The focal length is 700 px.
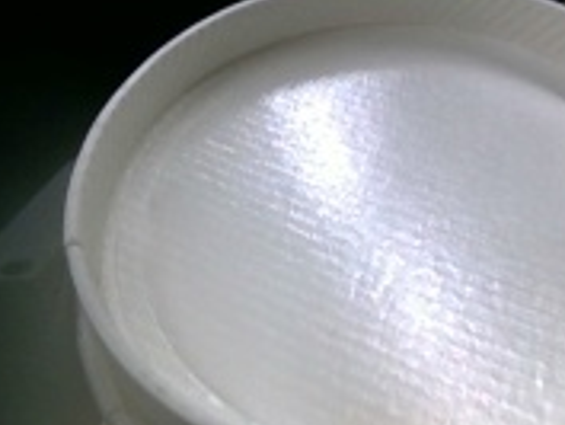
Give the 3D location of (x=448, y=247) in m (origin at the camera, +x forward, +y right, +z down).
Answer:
(0.079, 0.019, 0.004)

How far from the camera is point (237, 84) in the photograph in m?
0.09

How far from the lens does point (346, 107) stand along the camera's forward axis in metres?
0.09

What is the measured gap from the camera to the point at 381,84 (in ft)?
0.30

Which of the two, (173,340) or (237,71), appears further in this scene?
(237,71)

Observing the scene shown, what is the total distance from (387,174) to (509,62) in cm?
2.5

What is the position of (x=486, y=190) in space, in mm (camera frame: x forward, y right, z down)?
(82, 25, -3)

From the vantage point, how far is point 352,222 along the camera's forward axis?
3.26 inches

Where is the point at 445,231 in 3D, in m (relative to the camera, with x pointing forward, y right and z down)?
(0.081, 0.019, 0.002)

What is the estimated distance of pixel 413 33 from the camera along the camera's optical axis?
0.10 meters

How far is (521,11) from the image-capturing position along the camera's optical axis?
0.09 meters

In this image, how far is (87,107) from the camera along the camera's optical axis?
1.28m

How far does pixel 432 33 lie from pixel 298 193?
34mm

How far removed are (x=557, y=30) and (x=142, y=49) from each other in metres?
1.28

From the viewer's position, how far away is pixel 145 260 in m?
0.08

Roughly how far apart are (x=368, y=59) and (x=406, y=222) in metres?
0.03

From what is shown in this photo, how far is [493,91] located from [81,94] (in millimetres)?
1255

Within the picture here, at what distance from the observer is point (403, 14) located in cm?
10.0

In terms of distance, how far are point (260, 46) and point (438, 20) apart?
2.7cm
